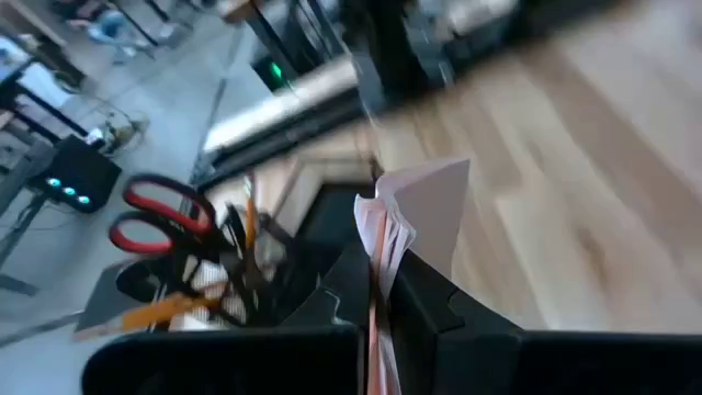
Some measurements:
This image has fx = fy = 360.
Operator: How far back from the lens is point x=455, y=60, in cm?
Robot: 44.9 centimeters
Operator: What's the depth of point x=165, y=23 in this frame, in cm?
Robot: 480.6 centimeters
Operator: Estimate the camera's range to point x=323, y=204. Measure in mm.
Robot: 429 millimeters
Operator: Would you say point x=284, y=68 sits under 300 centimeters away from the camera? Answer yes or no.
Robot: yes
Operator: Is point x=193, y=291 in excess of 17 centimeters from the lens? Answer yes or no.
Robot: yes
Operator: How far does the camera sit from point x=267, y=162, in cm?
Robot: 54.8 centimeters
